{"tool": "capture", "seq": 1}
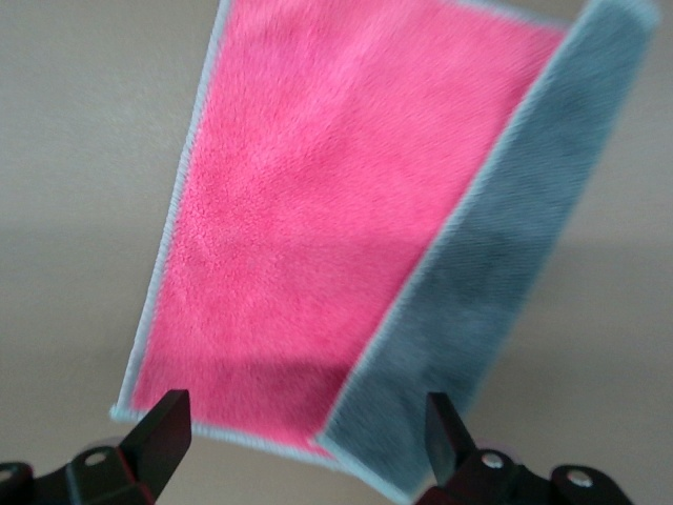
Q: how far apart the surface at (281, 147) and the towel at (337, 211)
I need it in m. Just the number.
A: 0.040
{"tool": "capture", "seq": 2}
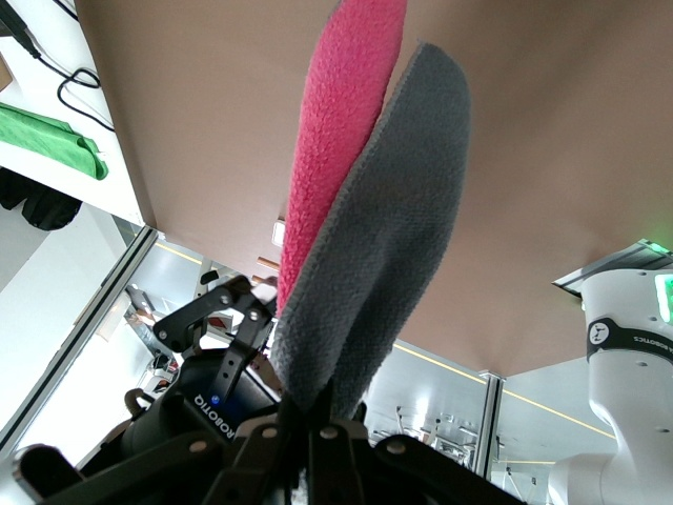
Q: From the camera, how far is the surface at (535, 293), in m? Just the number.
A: 0.831
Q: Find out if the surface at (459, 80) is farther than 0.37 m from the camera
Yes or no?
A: No
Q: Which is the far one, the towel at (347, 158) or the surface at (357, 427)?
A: towel at (347, 158)
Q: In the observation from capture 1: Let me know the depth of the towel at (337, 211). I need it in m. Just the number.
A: 0.199
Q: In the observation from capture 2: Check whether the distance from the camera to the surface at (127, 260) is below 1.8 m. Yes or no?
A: Yes
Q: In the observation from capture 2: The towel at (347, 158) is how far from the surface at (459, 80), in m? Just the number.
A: 0.061
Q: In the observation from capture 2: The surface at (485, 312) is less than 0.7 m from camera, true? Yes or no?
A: No
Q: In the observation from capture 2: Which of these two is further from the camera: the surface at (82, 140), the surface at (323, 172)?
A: surface at (82, 140)
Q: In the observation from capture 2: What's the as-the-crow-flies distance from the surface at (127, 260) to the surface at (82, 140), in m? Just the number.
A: 0.345
